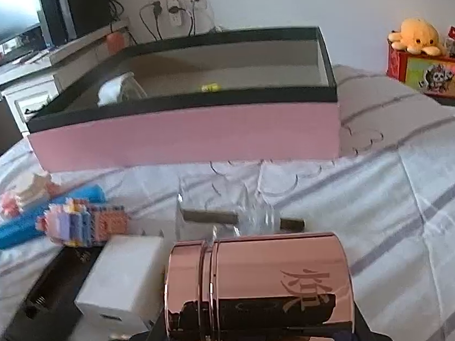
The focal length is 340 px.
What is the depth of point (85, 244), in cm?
17.4
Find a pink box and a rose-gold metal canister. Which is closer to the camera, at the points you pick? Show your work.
Pink box: pixel (269, 103), depth ≈ 22.5 cm
Rose-gold metal canister: pixel (251, 305), depth ≈ 8.8 cm
Depths: 8.8 < 22.5
Answer: rose-gold metal canister
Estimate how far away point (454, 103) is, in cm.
100.5
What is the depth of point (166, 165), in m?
0.265
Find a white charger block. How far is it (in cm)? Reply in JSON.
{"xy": [123, 288], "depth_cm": 15.2}
